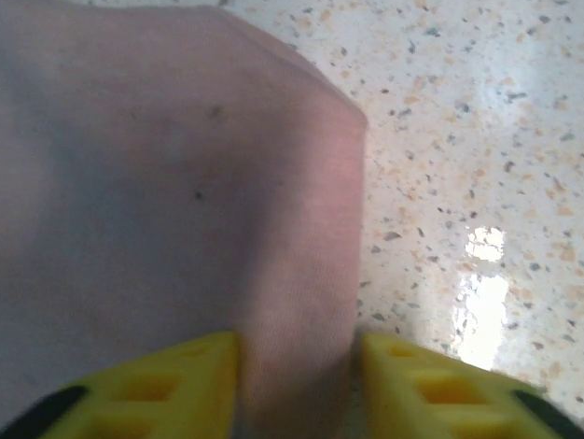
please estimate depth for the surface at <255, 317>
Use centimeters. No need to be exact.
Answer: 9
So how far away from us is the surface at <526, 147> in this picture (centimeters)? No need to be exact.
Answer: 10
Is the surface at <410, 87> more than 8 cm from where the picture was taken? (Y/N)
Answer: Y
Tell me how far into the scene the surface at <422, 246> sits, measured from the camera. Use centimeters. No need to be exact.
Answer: 10
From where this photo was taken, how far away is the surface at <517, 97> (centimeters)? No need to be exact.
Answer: 10
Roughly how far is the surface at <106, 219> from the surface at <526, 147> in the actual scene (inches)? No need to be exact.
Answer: 5
